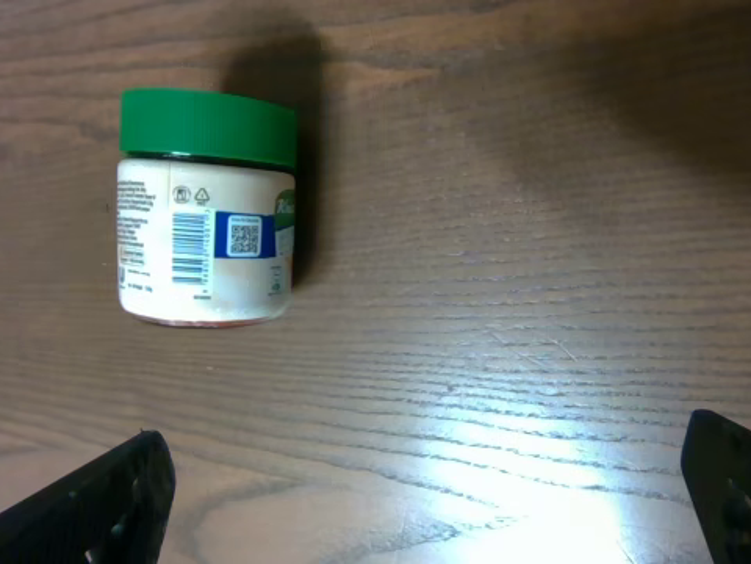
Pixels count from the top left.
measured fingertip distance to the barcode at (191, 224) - 12 cm.
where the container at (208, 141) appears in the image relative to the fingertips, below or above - Above.
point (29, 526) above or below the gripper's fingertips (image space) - Below.
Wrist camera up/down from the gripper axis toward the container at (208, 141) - Up.
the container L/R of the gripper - Left.
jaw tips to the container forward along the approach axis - 11 cm.
